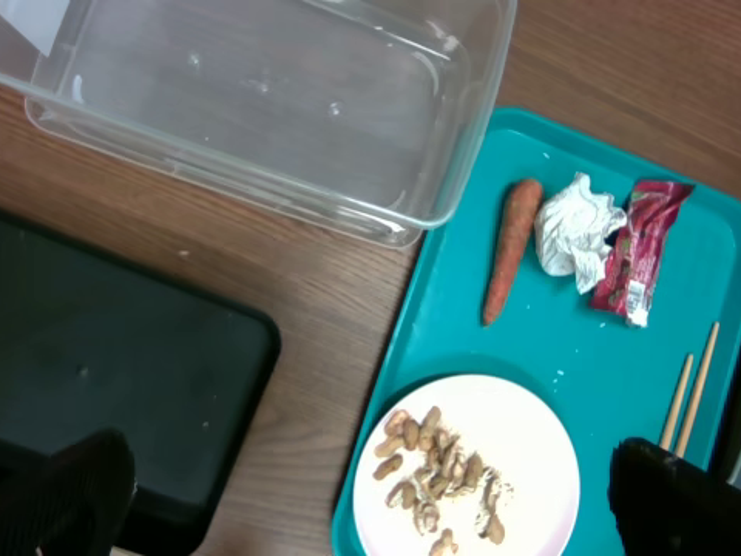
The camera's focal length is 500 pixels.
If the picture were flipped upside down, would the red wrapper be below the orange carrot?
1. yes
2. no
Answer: 2
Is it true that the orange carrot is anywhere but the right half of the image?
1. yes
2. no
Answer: 2
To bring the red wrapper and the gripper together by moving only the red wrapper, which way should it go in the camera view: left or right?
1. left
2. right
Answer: 1
